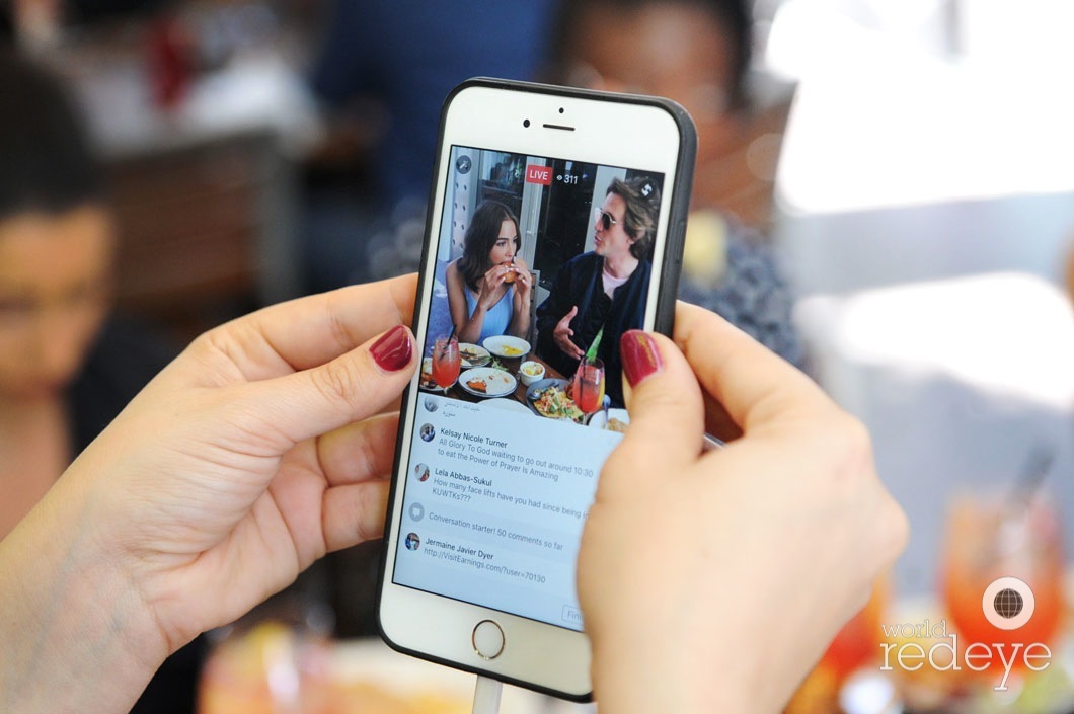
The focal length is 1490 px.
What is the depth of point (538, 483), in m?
0.386
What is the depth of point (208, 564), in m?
0.417
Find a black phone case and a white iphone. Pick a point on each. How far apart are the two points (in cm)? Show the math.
Black phone case: at (664, 280), depth ≈ 37.3 cm
White iphone: at (524, 368), depth ≈ 38.9 cm
Difference in the image plane ≈ 4.1 cm
Depth difference = 38.9 − 37.3 = 1.6 cm
Total distance = √(difference in the image plane² + depth difference²) = √(4.1² + 1.6²) = 4.4 cm
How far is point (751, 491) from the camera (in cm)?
32.3
